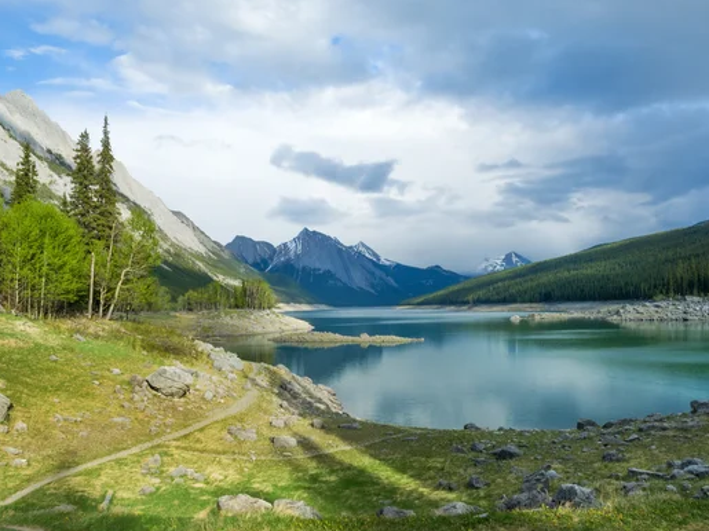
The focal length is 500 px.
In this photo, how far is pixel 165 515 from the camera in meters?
18.3

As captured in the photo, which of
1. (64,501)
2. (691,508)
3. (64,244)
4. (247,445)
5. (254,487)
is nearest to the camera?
(691,508)

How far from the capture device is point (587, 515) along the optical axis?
1387cm

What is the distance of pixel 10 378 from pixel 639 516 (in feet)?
102

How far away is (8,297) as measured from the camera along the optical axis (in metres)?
66.1

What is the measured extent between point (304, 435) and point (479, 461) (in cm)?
1173

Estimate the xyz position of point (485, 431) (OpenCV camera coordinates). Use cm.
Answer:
(920, 1165, 3471)

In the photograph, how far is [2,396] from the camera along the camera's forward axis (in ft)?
81.5

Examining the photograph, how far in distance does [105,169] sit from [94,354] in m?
42.4

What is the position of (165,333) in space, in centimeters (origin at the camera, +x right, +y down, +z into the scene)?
(-2154, 780, 5718)

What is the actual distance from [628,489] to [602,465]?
13.7 feet

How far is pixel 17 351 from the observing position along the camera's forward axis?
33.7 m

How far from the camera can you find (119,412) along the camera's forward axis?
29.9 meters

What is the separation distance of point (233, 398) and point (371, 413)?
21031 mm

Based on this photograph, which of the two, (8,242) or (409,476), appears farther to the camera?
(8,242)

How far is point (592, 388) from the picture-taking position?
2464 inches

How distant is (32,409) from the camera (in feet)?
86.0

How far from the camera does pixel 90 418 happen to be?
2775 centimetres

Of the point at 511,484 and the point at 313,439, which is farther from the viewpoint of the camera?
the point at 313,439

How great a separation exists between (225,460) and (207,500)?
18.7 ft

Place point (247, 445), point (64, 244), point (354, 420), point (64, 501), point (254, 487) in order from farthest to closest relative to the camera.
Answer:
point (64, 244)
point (354, 420)
point (247, 445)
point (254, 487)
point (64, 501)

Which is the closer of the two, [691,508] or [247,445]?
[691,508]

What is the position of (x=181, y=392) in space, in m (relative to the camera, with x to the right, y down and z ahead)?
(-11.96, 8.80, 34.53)
